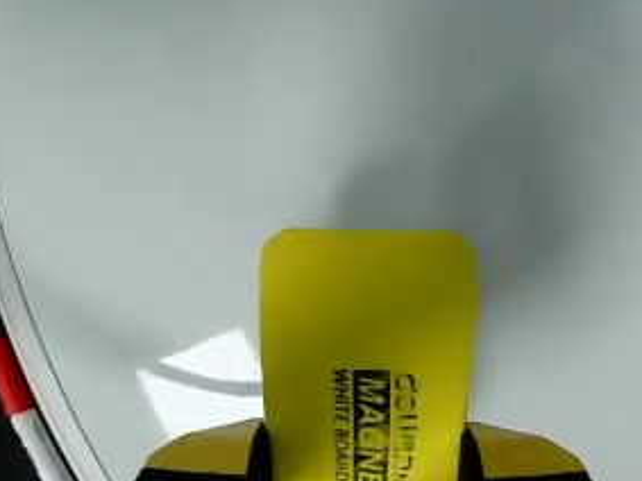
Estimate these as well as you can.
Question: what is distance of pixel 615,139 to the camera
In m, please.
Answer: 0.175

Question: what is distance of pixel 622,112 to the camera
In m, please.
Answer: 0.174

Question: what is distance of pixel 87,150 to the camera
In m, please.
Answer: 0.182

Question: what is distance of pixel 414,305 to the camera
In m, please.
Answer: 0.096

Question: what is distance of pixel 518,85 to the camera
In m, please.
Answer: 0.176

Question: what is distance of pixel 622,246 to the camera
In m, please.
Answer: 0.175

